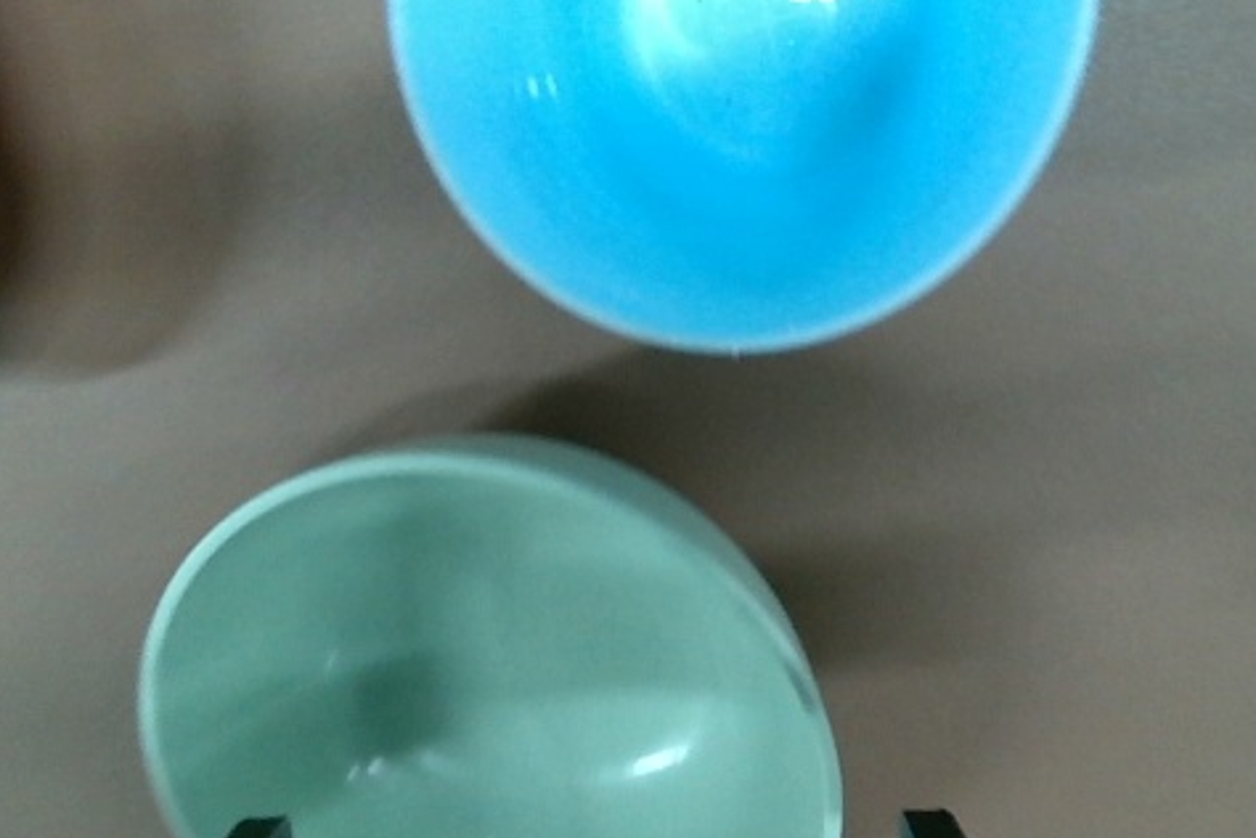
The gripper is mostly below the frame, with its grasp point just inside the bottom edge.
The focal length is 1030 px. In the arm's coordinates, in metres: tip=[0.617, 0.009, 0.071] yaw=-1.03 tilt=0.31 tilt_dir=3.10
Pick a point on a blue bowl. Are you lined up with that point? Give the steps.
Blue bowl: pixel (743, 70)
Going straight down, the gripper lands at: (663, 632)
Offset right in the picture ≈ 0.014 m
Offset up in the picture ≈ 0.111 m
Picture right, in the arm's axes = (cos(yaw), sin(yaw)) = (cos(-1.03), sin(-1.03)) = (0.515, -0.857)
Picture up, in the arm's axes = (-sin(yaw), cos(yaw)) = (0.857, 0.515)
Move = offset right × picture right + offset up × picture up = 0.014 × (0.515, -0.857) + 0.111 × (0.857, 0.515) = (0.102, 0.045) m
Target = tip + move = (0.617, 0.009) + (0.102, 0.045) = (0.719, 0.054) m
Distance to move = √(0.102² + 0.045²) = 0.111 m
Lined up (within 0.02 m)? 0.111 ≥ 0.02, so no
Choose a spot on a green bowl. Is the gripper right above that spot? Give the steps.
Green bowl: pixel (518, 693)
Going straight down, the gripper lands at: (663, 632)
Offset right in the picture ≈ -0.034 m
Offset up in the picture ≈ -0.022 m
Picture right, in the arm's axes = (cos(yaw), sin(yaw)) = (cos(-1.03), sin(-1.03)) = (0.515, -0.857)
Picture up, in the arm's axes = (-sin(yaw), cos(yaw)) = (0.857, 0.515)
Move = offset right × picture right + offset up × picture up = -0.034 × (0.515, -0.857) + (-0.022) × (0.857, 0.515) = (-0.036, 0.018) m
Target = tip + move = (0.617, 0.009) + (-0.036, 0.018) = (0.581, 0.027) m
Distance to move = √((-0.036)² + 0.018²) = 0.040 m
Lined up (within 0.02 m)? 0.040 ≥ 0.02, so no
